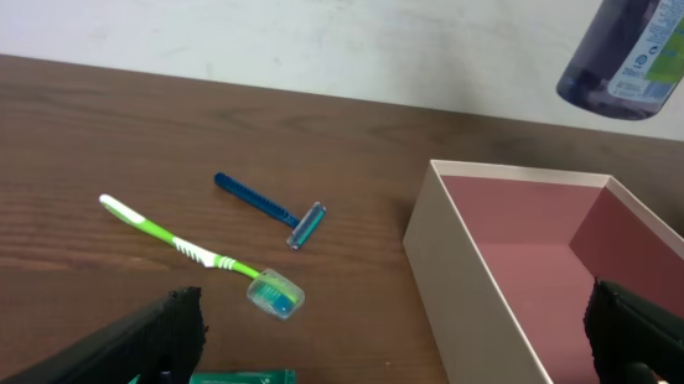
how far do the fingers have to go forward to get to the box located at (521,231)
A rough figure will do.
26 cm.

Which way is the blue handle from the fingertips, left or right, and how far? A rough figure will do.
10 cm to the left.

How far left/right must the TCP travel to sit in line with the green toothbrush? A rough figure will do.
8 cm to the left.

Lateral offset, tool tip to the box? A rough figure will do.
13 cm to the right.

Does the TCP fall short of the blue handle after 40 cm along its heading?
No.

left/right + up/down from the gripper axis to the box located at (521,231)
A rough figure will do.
13 cm to the right / 17 cm down.

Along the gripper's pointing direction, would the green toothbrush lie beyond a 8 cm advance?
Yes.

